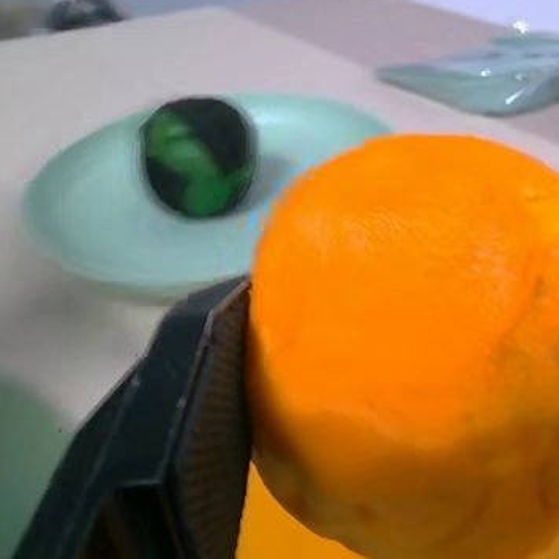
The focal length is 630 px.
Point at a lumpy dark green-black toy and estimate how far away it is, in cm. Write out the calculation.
Location: (198, 141)
Edge pixels: (198, 98), (198, 217)
Size in the image = 217 - 98 = 119 px
True size: about 6.0 cm
Distance from the camera = focal length * true size / size in the image = 630 * 6.0 / 119 = 31.8 cm
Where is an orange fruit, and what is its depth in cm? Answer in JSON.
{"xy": [436, 310], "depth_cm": 7.5}
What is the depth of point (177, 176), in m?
0.306
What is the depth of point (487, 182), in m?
0.085
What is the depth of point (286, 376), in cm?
7.7
